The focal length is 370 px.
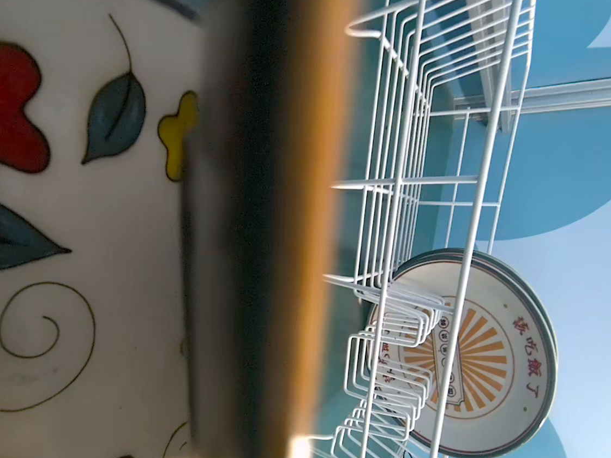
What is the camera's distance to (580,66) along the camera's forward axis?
768 millimetres

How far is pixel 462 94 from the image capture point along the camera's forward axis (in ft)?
2.68

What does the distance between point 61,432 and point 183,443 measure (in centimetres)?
6.9

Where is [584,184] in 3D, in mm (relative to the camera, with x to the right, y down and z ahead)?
(516, -66, 859)

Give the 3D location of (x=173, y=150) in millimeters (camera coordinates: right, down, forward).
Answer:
(-52, -28, 142)

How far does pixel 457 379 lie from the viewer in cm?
41.6

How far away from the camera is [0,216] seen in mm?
85

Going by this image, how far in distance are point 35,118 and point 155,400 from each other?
0.11 m

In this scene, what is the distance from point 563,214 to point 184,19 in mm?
905

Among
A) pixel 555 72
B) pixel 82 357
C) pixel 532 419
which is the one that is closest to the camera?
pixel 82 357

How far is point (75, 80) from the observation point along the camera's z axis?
105 mm

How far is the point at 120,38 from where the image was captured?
0.391ft

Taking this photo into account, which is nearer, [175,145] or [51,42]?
[51,42]

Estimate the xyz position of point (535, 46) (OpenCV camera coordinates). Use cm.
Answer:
(32.6, -24.2, 68.5)

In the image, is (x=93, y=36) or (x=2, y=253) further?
(x=93, y=36)

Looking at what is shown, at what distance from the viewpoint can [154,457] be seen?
0.14 metres

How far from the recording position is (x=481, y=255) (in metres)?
0.41

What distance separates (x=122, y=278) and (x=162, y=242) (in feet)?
0.07

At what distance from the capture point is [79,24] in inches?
4.19

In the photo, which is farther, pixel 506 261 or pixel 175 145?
pixel 506 261

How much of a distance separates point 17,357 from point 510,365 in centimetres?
41.1

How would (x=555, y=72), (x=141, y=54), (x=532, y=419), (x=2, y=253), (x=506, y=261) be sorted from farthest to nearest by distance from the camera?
(x=506, y=261) > (x=555, y=72) > (x=532, y=419) > (x=141, y=54) > (x=2, y=253)
